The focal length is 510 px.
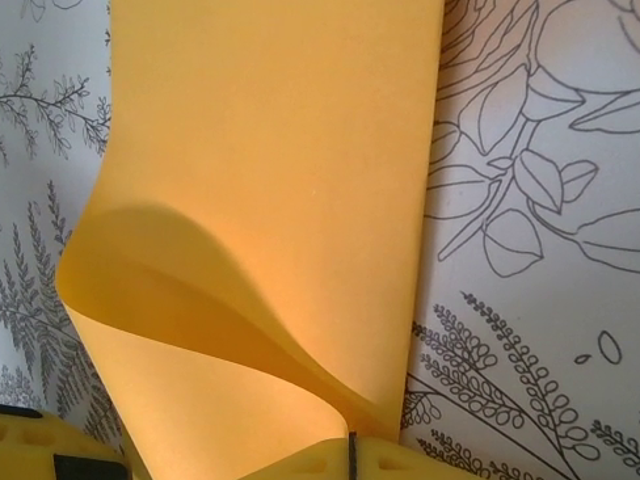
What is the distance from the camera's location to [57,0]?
147 millimetres

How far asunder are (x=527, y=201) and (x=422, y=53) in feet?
0.088

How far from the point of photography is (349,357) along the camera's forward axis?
0.092 meters

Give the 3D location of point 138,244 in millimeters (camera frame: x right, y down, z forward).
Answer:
(-46, 1, 131)

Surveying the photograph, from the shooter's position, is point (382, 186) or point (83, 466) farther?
point (83, 466)

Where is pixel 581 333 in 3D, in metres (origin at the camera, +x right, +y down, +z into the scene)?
(0.036, 0.013, 0.068)

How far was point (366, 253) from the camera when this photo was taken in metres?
0.087

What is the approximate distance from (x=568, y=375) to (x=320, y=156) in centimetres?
5.3

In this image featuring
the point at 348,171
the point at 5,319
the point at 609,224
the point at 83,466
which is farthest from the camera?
the point at 5,319

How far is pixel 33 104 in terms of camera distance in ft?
0.544

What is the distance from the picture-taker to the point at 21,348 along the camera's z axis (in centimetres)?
20.6

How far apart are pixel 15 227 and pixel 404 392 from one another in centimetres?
16.5

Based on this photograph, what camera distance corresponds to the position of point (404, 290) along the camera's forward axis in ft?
0.275

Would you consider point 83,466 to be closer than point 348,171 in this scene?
No

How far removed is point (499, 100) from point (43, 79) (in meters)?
0.141

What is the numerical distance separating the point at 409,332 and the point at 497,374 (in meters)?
0.016

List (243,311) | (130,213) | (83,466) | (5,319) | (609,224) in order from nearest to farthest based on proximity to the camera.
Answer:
(609,224) < (243,311) < (130,213) < (83,466) < (5,319)

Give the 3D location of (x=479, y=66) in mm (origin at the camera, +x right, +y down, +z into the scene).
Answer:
(23, -25, 73)

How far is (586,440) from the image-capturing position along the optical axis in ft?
0.226

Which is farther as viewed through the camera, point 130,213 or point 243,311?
point 130,213

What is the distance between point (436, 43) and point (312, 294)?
47 millimetres

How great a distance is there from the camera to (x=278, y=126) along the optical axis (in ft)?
0.316

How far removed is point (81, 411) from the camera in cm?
17.8
